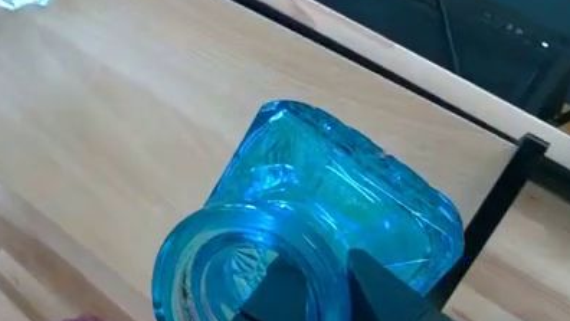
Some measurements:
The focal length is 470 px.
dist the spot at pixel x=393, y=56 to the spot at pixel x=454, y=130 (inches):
6.3
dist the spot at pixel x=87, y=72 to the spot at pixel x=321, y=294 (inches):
11.5
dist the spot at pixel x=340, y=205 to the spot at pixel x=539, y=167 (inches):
11.8
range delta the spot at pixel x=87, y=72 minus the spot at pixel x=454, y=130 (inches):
3.1
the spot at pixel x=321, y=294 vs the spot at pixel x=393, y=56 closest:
spot at pixel x=321, y=294
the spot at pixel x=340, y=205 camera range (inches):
4.6
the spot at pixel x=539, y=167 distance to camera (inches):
14.0
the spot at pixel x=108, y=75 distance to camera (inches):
12.8
